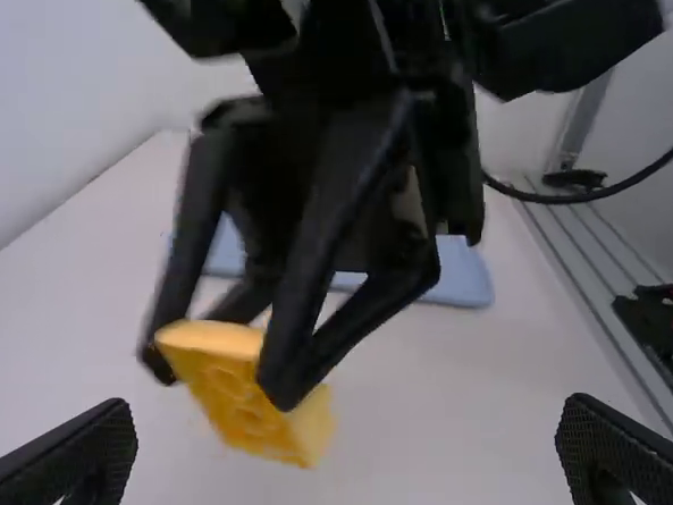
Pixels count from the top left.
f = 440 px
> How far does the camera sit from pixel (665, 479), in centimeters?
I'd estimate 6.3 cm.
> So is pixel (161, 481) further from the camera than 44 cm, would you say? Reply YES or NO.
NO.
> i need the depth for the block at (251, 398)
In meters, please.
Its depth is about 0.106 m.
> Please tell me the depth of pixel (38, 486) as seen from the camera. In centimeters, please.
6.7 cm or so.
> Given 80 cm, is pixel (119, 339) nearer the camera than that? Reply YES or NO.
YES.
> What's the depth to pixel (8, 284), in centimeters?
45.2 cm, roughly.
